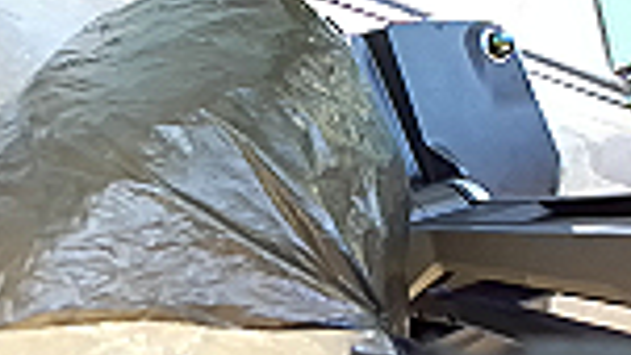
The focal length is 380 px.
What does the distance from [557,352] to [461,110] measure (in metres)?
0.460

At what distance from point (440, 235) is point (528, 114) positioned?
43.4 cm

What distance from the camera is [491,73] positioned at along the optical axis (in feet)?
1.927

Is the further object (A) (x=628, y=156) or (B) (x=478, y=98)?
(A) (x=628, y=156)

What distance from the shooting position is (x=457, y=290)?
0.283 m

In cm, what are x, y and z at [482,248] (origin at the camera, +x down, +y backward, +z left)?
(4.4, -23.4, -10.2)

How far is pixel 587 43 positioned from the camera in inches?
45.46

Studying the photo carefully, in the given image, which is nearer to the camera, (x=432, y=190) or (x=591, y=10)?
(x=432, y=190)

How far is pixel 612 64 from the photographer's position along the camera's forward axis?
49.80 inches

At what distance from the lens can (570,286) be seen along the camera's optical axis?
0.188m

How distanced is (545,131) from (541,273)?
475 mm

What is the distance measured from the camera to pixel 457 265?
0.255 m

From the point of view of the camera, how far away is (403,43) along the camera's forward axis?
1.830 feet

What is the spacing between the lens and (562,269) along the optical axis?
190 mm

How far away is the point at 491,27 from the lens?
1.968 ft

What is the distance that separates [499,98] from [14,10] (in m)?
0.822

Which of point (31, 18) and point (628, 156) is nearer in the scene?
point (31, 18)

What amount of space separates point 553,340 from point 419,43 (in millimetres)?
450

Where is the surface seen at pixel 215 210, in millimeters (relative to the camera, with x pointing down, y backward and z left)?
(11, -127, 34)

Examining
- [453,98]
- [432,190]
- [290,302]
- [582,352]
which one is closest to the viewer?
[290,302]

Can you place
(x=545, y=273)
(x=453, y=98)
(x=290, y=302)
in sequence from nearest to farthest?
(x=290, y=302) → (x=545, y=273) → (x=453, y=98)

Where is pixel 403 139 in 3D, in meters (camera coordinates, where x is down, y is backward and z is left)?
(-0.054, -0.544, -0.125)

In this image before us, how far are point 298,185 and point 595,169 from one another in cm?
124.8
